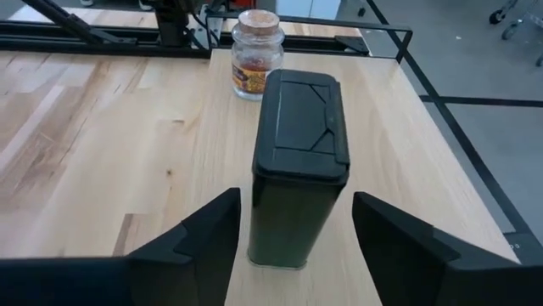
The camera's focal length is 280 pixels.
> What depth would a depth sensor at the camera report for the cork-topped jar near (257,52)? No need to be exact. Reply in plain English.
20 cm.
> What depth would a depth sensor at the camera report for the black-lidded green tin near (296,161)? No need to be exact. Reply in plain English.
9 cm.
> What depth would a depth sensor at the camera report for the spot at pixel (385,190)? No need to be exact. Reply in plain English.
18 cm.
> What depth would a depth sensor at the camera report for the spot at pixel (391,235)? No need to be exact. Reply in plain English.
8 cm.
